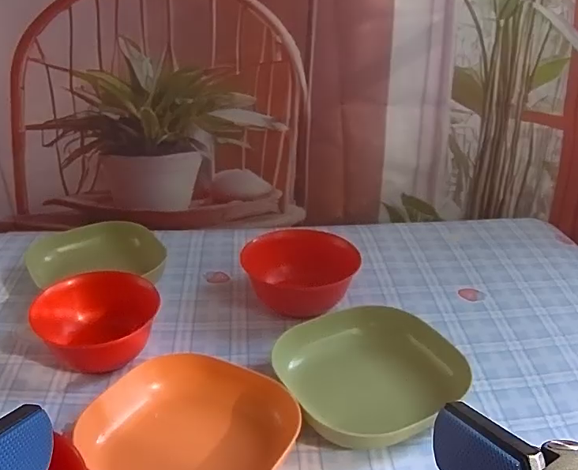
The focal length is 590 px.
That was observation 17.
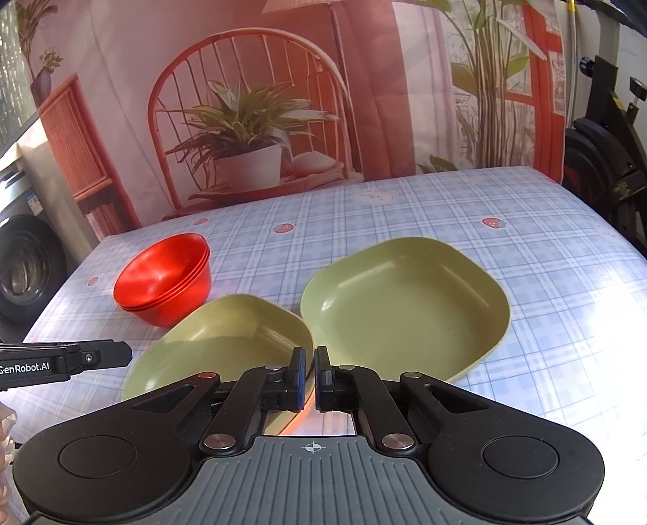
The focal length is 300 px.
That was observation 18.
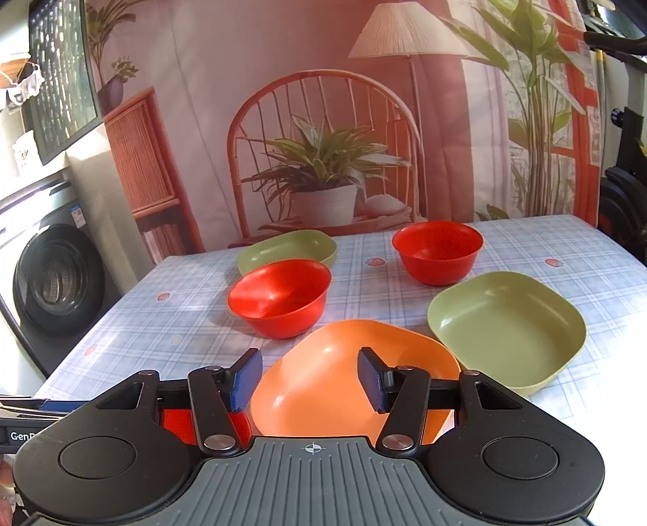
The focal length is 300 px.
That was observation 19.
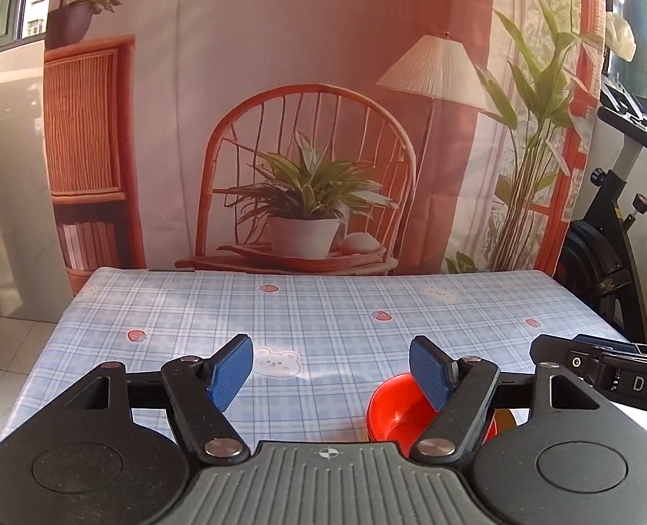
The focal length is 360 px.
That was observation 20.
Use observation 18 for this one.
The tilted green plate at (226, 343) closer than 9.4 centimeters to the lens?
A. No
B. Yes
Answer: A
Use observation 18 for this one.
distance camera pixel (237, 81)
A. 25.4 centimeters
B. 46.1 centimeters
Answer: B
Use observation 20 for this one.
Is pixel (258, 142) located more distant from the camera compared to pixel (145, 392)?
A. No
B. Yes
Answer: B
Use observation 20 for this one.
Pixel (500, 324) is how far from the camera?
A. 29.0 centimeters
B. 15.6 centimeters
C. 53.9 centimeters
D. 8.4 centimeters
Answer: C
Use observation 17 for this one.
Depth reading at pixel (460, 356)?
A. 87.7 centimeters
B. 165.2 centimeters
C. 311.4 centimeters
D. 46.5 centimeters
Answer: D
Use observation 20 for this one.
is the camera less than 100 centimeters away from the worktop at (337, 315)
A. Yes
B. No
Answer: A
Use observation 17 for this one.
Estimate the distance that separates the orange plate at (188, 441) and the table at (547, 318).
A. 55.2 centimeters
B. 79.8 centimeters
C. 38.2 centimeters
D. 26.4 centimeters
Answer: C
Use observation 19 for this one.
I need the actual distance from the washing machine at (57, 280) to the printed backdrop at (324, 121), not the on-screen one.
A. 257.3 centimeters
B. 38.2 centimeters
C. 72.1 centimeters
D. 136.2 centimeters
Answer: D
